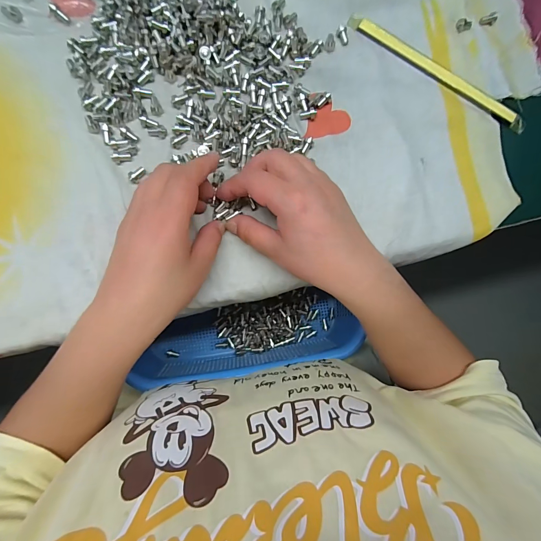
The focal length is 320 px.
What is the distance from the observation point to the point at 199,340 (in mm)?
420

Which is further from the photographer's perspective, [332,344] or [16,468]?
[332,344]

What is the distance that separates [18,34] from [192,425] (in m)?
0.349

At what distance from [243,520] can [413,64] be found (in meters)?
0.392

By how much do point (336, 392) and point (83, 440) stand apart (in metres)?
0.198

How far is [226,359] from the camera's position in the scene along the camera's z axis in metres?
0.406

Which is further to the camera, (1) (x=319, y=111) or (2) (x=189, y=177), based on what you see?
(1) (x=319, y=111)

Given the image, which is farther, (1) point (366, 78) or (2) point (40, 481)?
(1) point (366, 78)

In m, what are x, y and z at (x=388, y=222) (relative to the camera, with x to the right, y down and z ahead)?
(0.108, -0.044, 0.289)

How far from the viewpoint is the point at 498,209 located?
0.993 ft

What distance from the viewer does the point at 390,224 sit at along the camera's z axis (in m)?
0.289

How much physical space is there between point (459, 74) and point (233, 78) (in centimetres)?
22.2

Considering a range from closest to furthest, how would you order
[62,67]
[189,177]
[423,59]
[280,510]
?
[280,510], [189,177], [62,67], [423,59]

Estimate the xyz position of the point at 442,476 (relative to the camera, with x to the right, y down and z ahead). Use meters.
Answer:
(0.107, 0.127, 0.196)

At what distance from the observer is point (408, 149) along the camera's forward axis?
298 millimetres

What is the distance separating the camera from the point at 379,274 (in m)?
0.241

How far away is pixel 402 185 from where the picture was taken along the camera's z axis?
294 mm

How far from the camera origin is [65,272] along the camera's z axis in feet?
0.873

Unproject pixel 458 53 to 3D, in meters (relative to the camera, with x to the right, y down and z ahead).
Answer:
(0.187, -0.215, 0.314)

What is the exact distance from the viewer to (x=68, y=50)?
27.6cm

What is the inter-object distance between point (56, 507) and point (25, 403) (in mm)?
93

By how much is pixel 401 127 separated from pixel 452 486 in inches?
11.25

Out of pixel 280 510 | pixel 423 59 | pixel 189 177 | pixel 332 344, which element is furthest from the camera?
pixel 332 344
